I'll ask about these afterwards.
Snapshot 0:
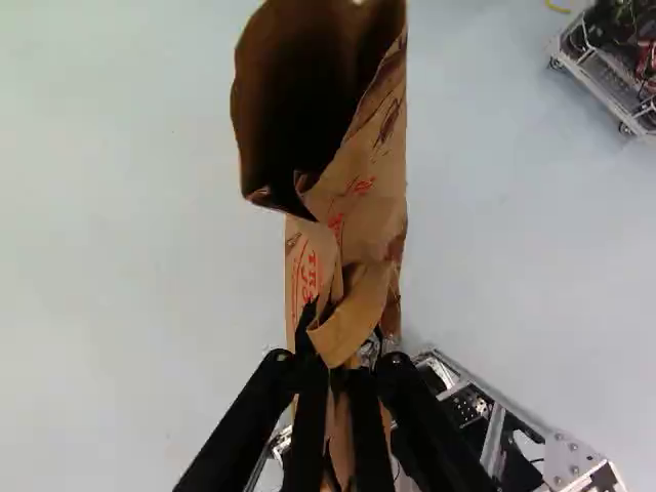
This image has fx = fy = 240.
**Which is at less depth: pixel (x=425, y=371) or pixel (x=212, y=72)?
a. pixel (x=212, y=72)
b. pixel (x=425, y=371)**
b.

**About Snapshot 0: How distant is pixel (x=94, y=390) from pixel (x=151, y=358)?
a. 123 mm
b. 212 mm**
b.

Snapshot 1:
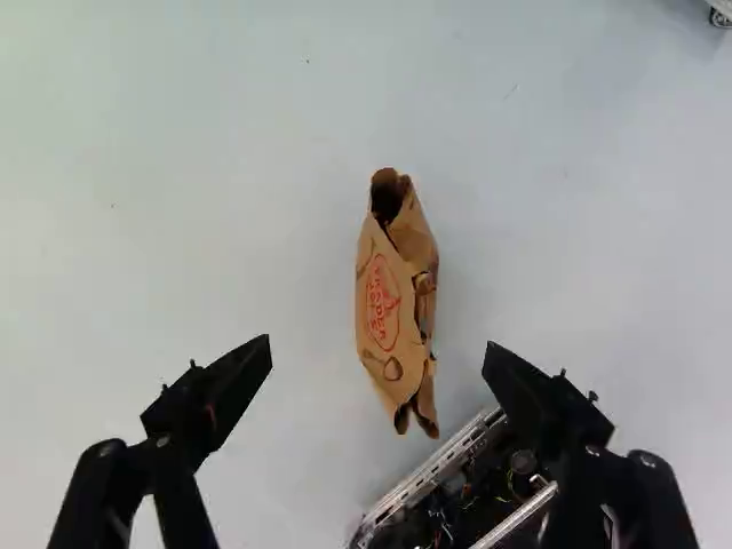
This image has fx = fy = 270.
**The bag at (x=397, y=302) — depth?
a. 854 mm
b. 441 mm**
b.

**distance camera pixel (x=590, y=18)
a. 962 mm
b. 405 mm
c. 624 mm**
c.

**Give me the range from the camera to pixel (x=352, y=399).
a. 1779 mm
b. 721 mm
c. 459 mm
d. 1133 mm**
b.

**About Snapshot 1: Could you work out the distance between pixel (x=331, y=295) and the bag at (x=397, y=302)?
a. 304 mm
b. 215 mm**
a.

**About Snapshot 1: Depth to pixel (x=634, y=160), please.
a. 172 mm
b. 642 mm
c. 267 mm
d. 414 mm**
b.

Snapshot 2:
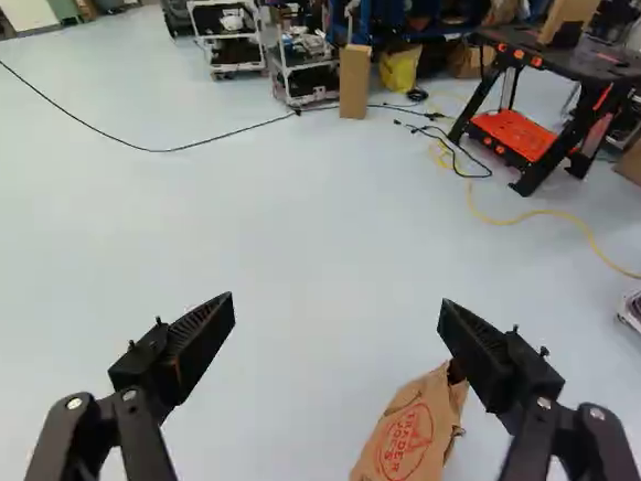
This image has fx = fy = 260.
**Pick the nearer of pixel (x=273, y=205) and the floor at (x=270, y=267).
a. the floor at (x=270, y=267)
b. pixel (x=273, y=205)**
a.

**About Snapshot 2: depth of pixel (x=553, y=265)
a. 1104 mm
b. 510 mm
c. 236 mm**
a.

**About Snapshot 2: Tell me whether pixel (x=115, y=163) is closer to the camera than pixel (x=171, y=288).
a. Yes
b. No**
b.

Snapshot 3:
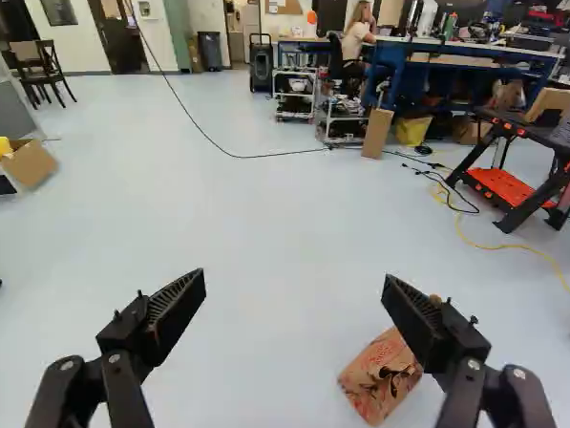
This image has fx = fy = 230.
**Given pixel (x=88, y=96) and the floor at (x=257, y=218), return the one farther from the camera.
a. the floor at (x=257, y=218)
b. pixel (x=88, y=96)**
b.

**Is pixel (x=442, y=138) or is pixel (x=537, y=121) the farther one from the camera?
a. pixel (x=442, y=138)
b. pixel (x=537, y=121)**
a.

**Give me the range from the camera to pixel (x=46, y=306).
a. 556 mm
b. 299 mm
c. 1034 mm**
c.

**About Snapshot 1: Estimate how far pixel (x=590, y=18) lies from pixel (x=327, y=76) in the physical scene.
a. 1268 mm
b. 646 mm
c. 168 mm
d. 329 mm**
b.

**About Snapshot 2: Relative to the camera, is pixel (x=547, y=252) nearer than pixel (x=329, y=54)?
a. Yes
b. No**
a.

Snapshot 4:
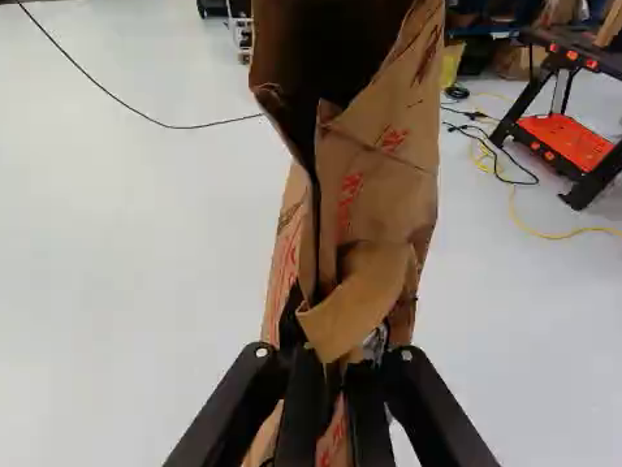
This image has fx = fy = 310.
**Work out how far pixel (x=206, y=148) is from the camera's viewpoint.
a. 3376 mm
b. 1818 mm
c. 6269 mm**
b.

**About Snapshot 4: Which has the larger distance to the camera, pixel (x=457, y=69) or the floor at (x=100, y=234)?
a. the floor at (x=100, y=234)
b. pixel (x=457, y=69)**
b.

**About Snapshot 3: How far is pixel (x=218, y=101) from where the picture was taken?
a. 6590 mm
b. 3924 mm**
b.

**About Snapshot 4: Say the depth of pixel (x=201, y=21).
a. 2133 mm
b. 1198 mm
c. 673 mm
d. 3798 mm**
d.

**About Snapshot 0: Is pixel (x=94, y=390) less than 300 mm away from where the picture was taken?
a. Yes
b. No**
b.

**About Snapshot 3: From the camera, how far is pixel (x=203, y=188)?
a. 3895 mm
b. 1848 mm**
b.

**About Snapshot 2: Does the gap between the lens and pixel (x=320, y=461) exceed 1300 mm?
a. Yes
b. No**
b.

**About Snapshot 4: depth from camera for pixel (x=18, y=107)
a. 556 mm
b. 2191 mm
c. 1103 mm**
b.

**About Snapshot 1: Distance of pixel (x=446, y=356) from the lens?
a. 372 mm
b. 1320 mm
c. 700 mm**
c.

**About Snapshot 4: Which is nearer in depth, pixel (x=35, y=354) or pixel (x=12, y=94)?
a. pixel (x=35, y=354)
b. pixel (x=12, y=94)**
a.

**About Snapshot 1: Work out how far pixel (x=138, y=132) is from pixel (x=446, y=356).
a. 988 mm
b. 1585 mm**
a.

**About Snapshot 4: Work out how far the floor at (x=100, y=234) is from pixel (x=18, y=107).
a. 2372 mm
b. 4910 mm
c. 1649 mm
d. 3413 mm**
c.

